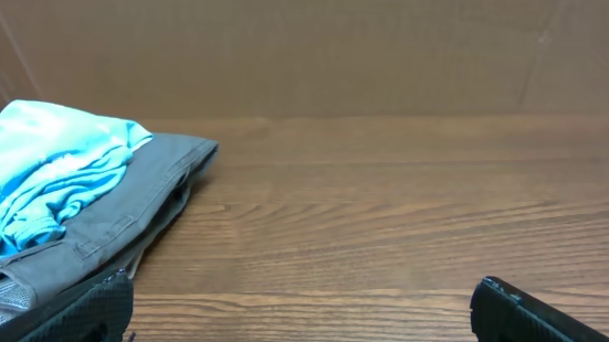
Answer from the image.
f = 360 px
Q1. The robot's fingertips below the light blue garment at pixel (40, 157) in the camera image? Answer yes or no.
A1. Yes.

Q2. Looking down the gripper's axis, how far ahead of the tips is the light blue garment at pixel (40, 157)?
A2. 20.8 cm forward.

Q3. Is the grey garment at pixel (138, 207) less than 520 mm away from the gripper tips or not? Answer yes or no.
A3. Yes.

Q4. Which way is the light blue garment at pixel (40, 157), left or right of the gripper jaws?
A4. Left, that's it.

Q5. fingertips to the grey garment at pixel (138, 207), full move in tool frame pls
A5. The fingertips will meet the grey garment at pixel (138, 207) after a gripper-frame move of 14.3 cm left, 9.7 cm down and 18.8 cm forward.

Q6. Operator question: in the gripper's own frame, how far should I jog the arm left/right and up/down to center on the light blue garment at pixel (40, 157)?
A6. Move the gripper 23.0 cm left and 5.9 cm down.

